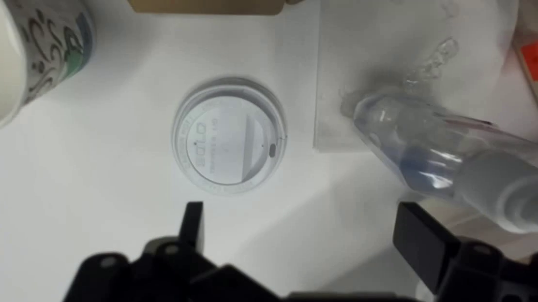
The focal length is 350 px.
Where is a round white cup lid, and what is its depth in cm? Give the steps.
Location: (229, 142)
Endpoints: (229, 77), (229, 193)
Size in the image = 193 - 77 = 116 px
Real size ~ 9.0 cm
Depth = focal length * real size / size in the image = 350 * 9.0 / 116 = 27.2 cm
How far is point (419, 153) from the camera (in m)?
0.168
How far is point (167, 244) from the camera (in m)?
0.117
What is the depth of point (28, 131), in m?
0.290
